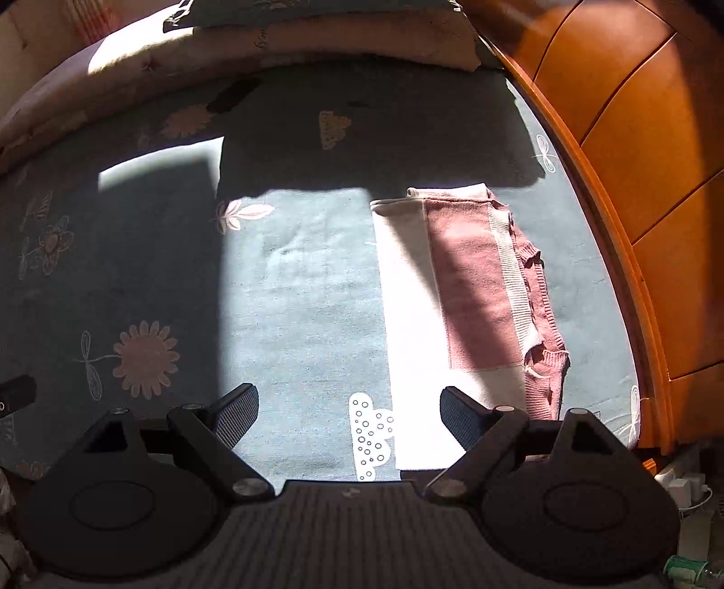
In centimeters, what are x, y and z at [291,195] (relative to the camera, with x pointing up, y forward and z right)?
(21.8, 60.0, -11.4)

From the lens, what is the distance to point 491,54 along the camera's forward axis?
76.1 cm

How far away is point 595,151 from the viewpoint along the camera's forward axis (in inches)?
20.50

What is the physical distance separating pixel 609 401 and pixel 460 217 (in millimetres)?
430

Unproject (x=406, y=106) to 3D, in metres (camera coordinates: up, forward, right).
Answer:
(0.490, 0.692, 0.129)

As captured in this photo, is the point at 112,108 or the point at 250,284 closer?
the point at 250,284

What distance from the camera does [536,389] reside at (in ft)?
1.47

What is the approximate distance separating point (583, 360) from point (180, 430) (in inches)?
23.67

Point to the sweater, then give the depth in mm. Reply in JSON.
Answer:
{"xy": [471, 295], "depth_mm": 502}

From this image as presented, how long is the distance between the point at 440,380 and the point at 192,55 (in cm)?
97.7

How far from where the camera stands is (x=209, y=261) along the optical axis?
557 millimetres

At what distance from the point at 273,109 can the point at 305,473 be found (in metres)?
0.78

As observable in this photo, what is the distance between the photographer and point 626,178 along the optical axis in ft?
1.47

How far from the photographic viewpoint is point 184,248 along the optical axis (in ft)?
1.87

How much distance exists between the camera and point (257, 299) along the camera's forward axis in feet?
1.74

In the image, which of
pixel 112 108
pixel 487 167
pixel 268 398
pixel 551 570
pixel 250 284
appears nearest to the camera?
pixel 551 570

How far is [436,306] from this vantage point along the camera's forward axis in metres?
0.50

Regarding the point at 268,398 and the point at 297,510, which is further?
the point at 268,398
